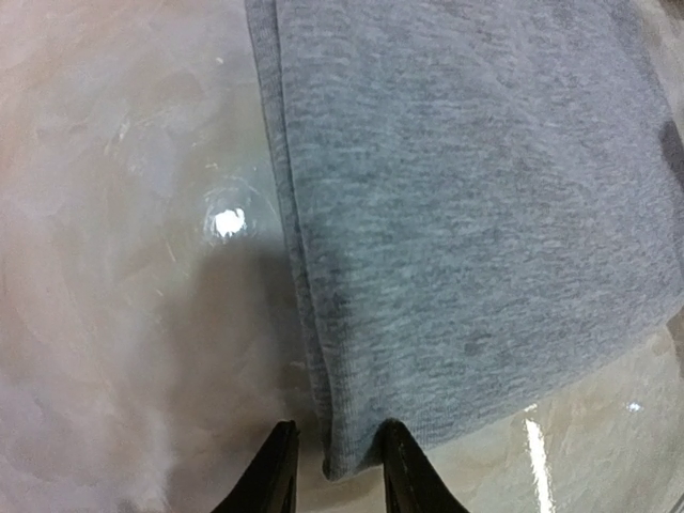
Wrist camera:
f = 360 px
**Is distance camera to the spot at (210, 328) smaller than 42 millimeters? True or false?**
false

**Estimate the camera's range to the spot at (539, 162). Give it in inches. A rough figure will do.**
5 inches

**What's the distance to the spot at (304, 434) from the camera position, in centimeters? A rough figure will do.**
9 centimeters

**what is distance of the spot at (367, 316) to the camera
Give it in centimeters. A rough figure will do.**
10 centimeters

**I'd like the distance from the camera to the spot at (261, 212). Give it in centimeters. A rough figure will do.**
9 centimeters

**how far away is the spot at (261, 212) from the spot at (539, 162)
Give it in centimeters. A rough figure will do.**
10 centimeters

